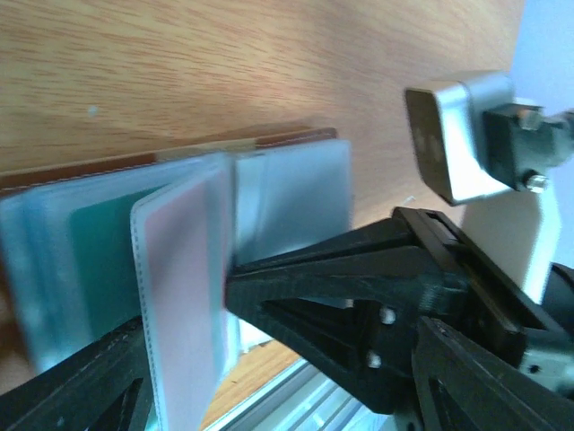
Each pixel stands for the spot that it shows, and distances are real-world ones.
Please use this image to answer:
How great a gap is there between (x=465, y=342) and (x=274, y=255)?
3.71 inches

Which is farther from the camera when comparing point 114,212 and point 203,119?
point 203,119

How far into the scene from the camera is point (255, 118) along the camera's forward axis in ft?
0.480

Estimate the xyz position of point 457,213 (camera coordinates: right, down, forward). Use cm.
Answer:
(22.8, 0.0, 45.9)

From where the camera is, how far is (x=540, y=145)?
0.095 metres

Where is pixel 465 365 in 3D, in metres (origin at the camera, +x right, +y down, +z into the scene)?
(0.038, 0.032, 0.072)

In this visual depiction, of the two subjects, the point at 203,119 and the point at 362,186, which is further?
the point at 362,186

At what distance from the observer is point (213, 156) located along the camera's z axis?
12.5 cm

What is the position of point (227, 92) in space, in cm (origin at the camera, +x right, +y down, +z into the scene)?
(-2.1, -4.5, 13.2)

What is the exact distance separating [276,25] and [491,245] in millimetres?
122

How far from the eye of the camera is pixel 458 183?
0.117m

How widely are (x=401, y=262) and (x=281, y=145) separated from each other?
0.248ft

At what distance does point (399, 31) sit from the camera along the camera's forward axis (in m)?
0.229

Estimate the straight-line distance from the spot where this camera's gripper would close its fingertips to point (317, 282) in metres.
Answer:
0.036

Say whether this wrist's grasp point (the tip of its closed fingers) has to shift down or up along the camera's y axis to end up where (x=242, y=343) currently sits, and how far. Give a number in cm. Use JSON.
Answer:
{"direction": "down", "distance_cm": 2.8}

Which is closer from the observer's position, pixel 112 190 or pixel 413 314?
pixel 112 190

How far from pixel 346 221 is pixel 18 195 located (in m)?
0.134

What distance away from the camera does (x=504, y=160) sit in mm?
103

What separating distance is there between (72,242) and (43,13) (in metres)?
0.056

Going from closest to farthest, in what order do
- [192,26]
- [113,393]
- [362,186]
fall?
[113,393], [192,26], [362,186]

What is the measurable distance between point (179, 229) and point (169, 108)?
1.66 inches

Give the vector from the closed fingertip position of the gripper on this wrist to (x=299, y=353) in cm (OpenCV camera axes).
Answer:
(0.5, 2.3, 4.5)

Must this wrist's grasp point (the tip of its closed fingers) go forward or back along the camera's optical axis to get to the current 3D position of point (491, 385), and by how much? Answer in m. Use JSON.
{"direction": "back", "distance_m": 0.032}

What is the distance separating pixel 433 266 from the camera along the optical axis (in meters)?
0.120

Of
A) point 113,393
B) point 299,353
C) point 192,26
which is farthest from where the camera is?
point 299,353

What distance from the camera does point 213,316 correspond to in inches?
5.20

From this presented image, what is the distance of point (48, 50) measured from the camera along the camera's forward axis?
0.087 metres
